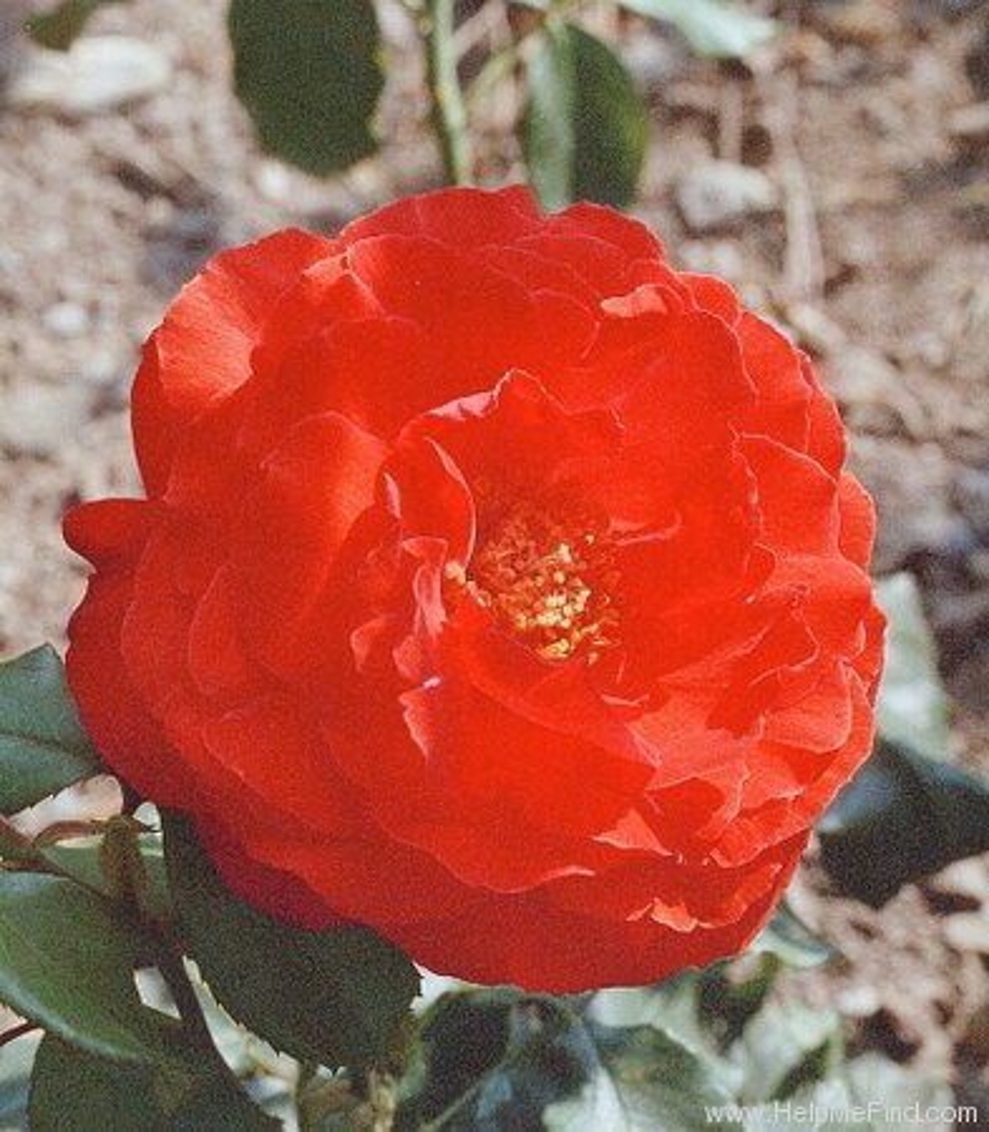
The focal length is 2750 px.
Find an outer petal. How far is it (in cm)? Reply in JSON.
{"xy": [210, 340], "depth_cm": 30.9}
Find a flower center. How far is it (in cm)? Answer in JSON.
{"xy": [547, 579], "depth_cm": 32.0}
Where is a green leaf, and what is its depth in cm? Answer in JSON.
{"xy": [308, 964], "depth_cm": 31.7}
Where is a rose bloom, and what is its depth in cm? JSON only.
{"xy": [481, 589], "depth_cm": 32.2}
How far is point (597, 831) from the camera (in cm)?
29.3
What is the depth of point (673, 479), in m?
0.316
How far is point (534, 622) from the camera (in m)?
0.320
